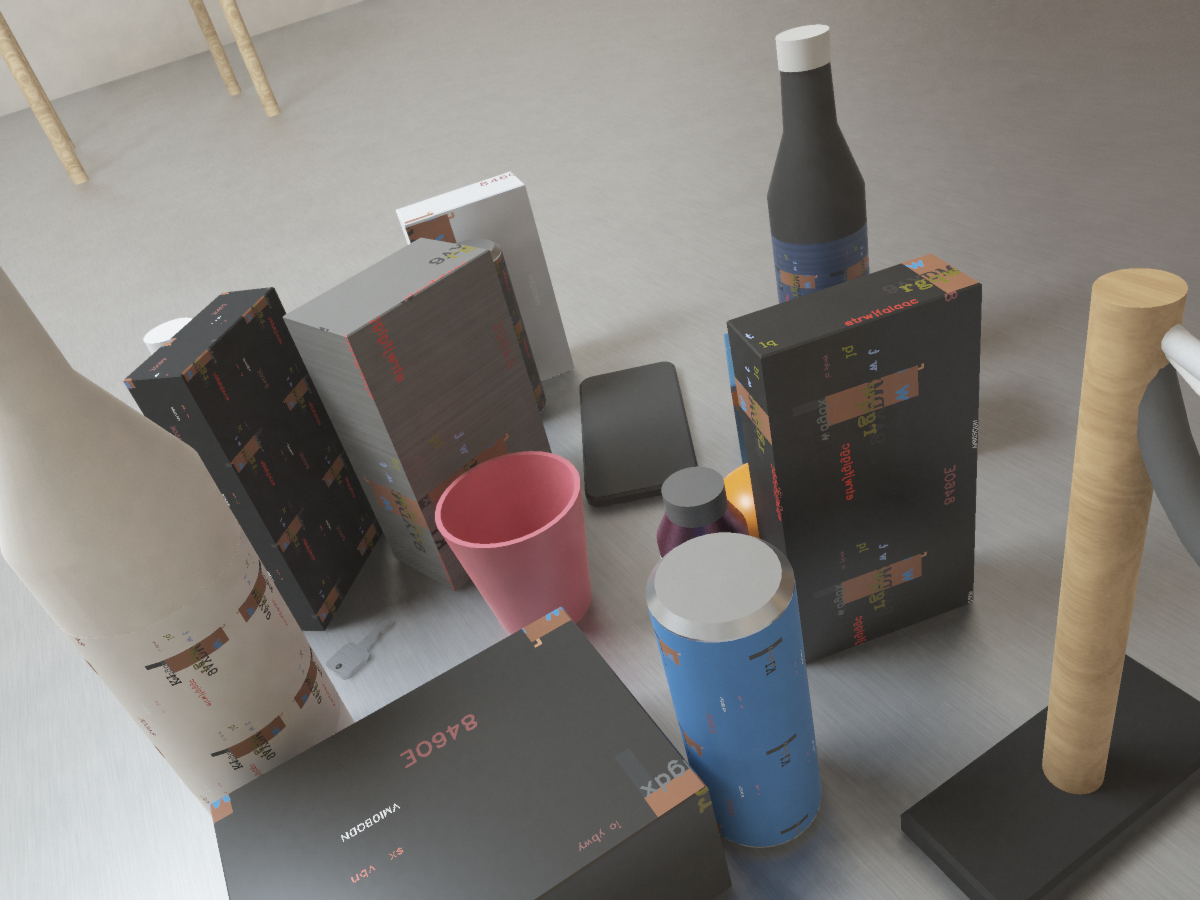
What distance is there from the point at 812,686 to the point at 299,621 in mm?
301

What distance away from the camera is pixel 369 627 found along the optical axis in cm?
53.9

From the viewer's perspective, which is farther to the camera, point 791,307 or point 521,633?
point 521,633

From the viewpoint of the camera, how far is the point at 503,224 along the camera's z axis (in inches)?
25.75

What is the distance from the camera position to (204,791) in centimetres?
40.0

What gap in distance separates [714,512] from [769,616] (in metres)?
0.123

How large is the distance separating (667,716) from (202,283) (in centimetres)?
89.4

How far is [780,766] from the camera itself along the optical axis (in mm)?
345

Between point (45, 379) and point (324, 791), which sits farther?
point (324, 791)

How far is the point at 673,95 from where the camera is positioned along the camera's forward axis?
1312 millimetres

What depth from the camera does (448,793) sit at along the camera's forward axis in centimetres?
35.0

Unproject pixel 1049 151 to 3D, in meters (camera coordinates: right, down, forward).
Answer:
(0.433, -0.287, 0.875)

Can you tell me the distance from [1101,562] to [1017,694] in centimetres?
15.1

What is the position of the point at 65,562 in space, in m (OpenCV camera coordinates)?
(-0.188, 0.040, 0.320)

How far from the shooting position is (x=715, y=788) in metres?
0.358

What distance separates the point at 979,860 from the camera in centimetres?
34.0

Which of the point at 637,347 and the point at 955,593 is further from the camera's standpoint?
the point at 637,347
